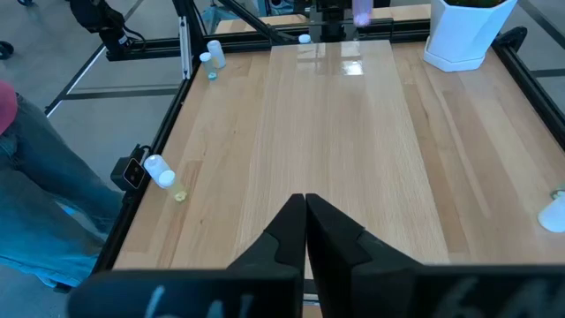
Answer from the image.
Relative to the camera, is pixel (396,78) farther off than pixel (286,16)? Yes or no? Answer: no
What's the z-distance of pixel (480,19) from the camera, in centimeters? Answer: 52.3
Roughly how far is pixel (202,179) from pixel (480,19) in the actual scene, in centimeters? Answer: 58.9
